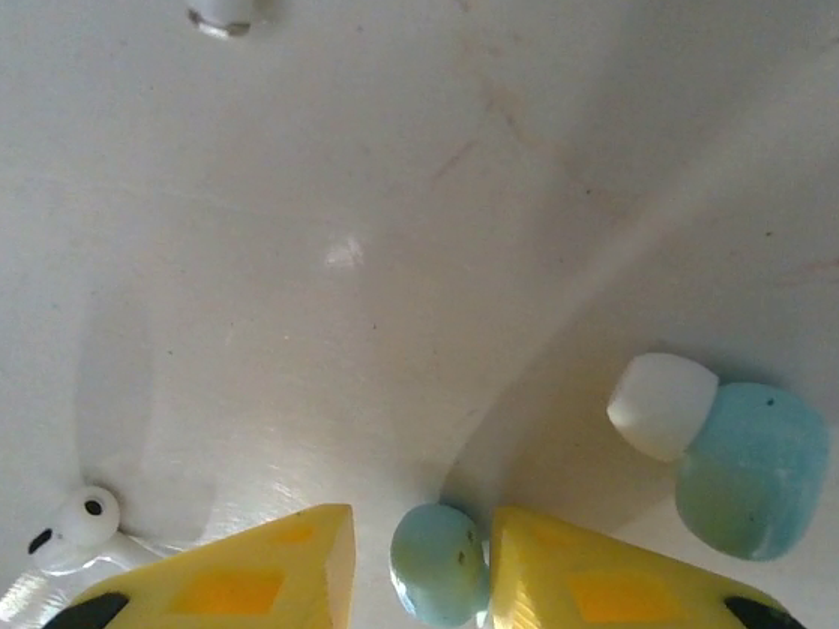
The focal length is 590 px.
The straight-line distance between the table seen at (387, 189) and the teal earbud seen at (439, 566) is 55 mm.
